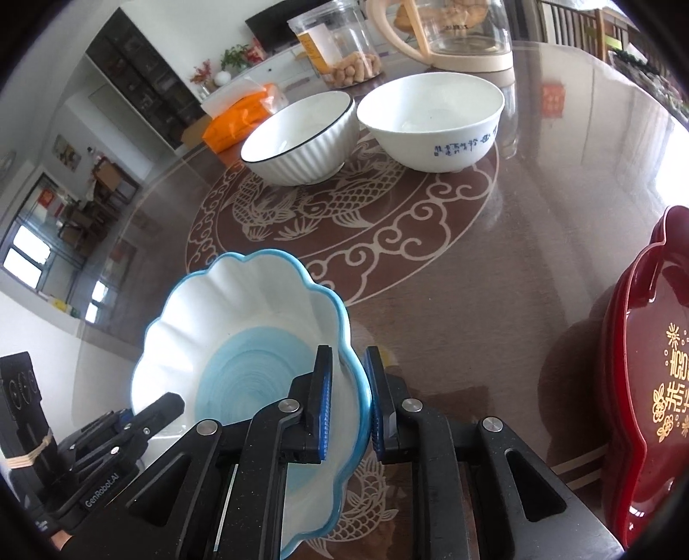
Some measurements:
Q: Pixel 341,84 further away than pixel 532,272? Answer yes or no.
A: Yes
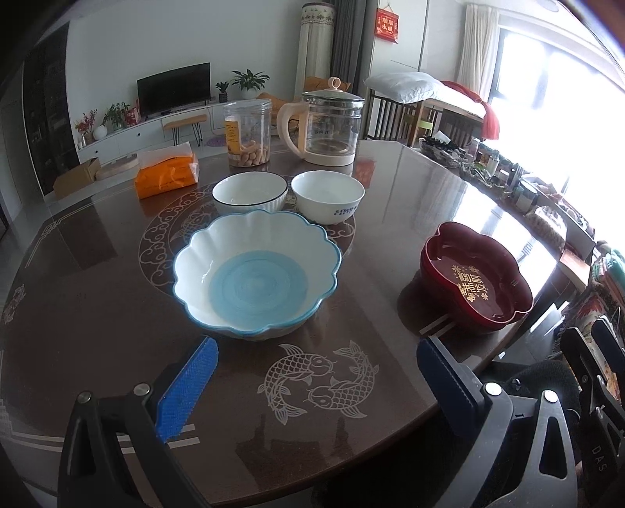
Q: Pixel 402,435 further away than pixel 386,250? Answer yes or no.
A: No
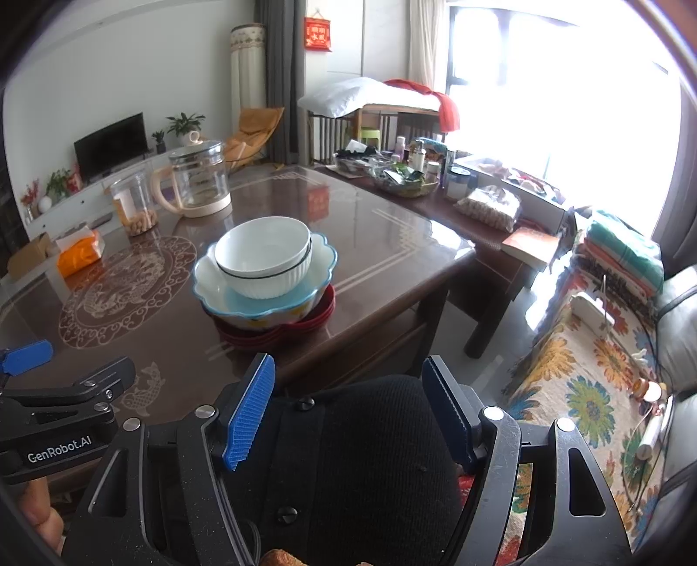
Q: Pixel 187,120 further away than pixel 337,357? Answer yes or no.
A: Yes
